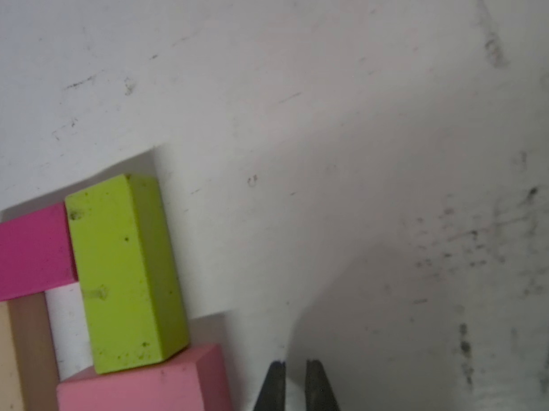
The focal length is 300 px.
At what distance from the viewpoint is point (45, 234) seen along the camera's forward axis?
0.119 m

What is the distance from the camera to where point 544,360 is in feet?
0.255

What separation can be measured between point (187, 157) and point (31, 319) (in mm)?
92

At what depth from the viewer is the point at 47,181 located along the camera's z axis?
140 millimetres

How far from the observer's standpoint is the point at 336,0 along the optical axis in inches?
3.93

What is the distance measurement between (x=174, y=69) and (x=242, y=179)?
5.0 cm

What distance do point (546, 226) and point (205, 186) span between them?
108mm

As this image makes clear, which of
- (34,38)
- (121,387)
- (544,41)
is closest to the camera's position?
(544,41)

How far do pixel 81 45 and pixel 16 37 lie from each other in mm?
41

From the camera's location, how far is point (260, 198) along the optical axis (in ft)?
0.350

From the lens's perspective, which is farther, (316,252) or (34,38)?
(34,38)

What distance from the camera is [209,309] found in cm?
11.2

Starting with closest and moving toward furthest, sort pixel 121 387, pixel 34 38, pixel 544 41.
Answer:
1. pixel 544 41
2. pixel 121 387
3. pixel 34 38

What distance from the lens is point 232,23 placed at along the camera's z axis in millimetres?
112

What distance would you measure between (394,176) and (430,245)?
0.022 m

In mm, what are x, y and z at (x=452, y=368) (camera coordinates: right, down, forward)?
(53, 45, 85)

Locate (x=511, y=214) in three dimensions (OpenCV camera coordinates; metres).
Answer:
(0.068, 0.003, 0.081)

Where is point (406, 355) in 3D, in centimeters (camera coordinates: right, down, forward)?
(4.1, 4.3, 9.0)

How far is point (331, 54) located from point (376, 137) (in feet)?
0.101

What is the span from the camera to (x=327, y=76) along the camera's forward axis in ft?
0.329

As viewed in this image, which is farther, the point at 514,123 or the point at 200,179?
the point at 200,179

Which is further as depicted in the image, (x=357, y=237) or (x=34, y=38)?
(x=34, y=38)

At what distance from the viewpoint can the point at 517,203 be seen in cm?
8.1
